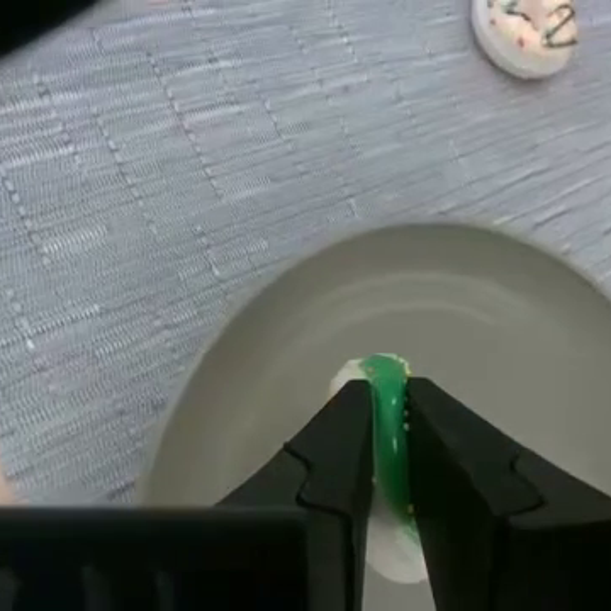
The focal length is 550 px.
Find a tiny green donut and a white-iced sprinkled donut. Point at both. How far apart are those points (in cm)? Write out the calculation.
Tiny green donut: pixel (392, 486), depth ≈ 9.4 cm
White-iced sprinkled donut: pixel (525, 28), depth ≈ 22.8 cm
Gap in the image plane ≈ 16.3 cm
Depth gap = 22.8 − 9.4 = 13.4 cm
Straight-line distance = √(gap in the image plane² + depth gap²) = √(16.3² + 13.4²) = 21.1 cm
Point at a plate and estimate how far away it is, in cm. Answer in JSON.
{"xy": [448, 296], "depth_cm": 19.1}
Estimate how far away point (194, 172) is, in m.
0.176
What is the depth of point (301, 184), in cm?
19.0
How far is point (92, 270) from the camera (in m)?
0.157
